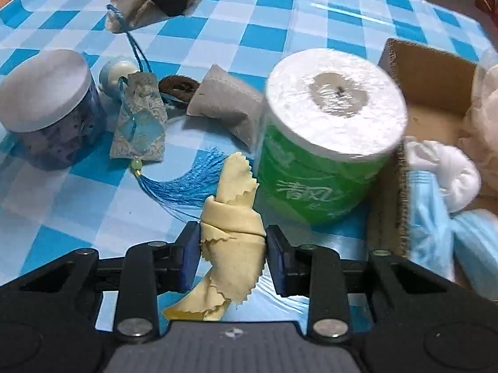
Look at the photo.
Look at the toilet roll: is the yellow cloth located at (231,230) to its left or its right in the photo? -> left
With respect to the image's vertical axis, is the yellow cloth located at (231,230) displaced down or up from the white cloth located at (456,173)? -> down
The yellow cloth located at (231,230) is the goal: which vertical direction on screen gets the toilet roll there? -> down
Is the toilet roll thinner than 5 centimetres across? -> no
Toward which side of the image, left or right, must the white cloth located at (456,173) move to be horizontally centred? -> left
To reach where the white cloth located at (456,173) sits, must the yellow cloth located at (231,230) move closer to the camera or farther from the camera? -> farther
